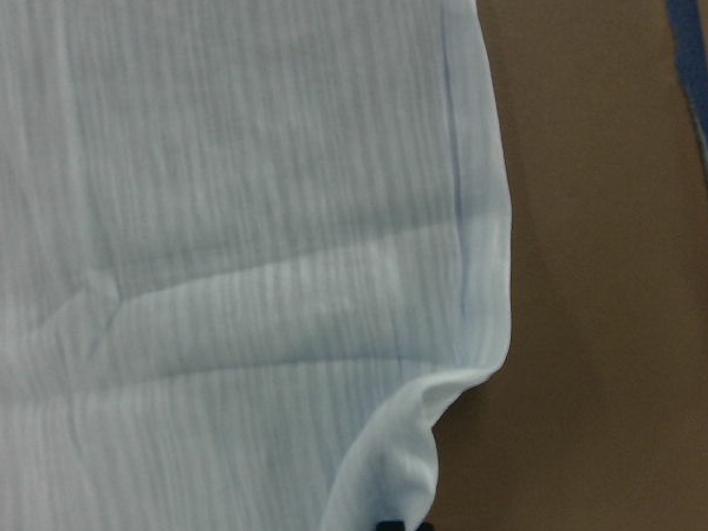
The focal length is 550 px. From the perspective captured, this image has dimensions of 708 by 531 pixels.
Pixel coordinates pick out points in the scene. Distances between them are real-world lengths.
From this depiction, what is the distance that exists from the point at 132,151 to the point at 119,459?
97 millimetres

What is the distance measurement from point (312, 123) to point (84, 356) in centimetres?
10.3

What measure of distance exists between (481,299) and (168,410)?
0.341 ft

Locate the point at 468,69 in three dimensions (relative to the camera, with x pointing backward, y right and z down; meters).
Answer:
(-0.168, 0.035, -0.061)

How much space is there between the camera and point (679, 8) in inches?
6.59

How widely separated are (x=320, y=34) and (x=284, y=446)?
13.0 cm

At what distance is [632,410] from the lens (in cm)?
16.8

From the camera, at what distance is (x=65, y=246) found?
0.573 feet

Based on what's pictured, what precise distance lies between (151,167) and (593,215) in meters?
0.140

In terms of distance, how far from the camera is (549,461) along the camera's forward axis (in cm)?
16.9

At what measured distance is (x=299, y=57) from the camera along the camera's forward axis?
172mm

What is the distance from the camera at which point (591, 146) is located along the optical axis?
0.553 feet

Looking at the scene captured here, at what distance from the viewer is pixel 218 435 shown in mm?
173

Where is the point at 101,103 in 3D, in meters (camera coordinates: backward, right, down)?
(-0.175, -0.081, -0.052)

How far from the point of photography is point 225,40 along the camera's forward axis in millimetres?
173

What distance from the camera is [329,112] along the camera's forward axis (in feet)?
0.562

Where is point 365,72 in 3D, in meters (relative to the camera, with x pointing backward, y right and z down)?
(-0.170, 0.004, -0.060)

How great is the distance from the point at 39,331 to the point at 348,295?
9.9 cm
